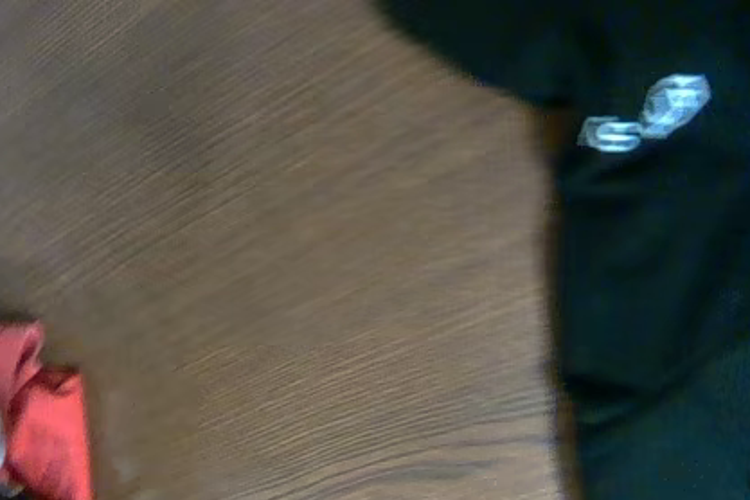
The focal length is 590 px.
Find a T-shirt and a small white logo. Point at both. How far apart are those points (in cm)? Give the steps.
T-shirt: at (722, 186), depth: about 22.4 cm
Small white logo: at (678, 92), depth: about 21.5 cm
Gap across the image: about 4.0 cm
Depth gap = 22.4 - 21.5 = 0.9 cm
Total distance = sqrt(gap across the image^2 + depth gap^2) = sqrt(4.0^2 + 0.9^2) = 4.1 cm
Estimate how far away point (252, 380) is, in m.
0.307
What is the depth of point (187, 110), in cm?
29.8
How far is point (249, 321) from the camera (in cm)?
30.3
